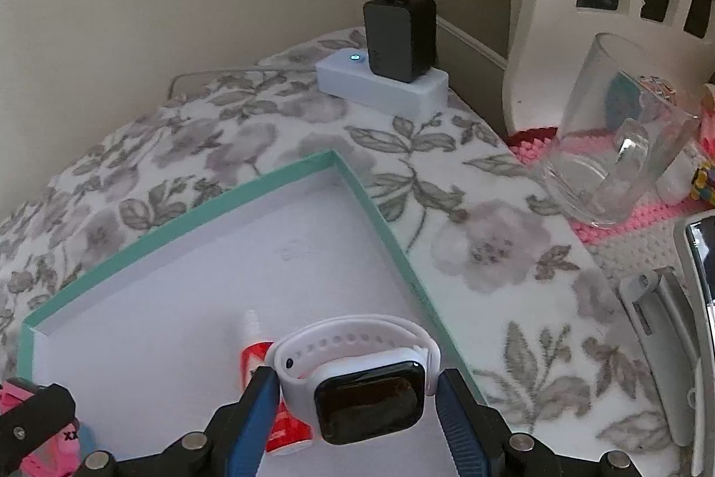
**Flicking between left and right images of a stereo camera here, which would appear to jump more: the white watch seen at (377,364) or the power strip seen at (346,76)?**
the white watch

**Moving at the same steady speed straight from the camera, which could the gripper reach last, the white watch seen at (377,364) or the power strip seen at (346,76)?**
the power strip

